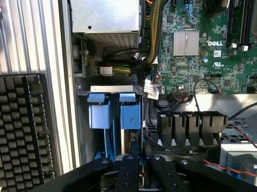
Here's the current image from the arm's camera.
**depth check: the disk at (131, 116) beyond the point at (221, 53)?**
no

**Distance from the point at (149, 62) to the disk at (131, 116)? Use m.**
0.093 m

**If I'm looking through this camera, how far away is the point at (105, 181)? Use m.**
0.097 m

**Which is farther away in this picture, the point at (196, 121) or the point at (191, 164)?**
the point at (196, 121)

**Which is closer: the point at (158, 126), the point at (41, 121)?**
the point at (158, 126)

**how far is the point at (191, 164) from the point at (221, 53) in real life
Use m.**
0.262 m

**What's the length of the vector from the point at (158, 126) to the point at (105, 181)? Use m.**
0.165 m

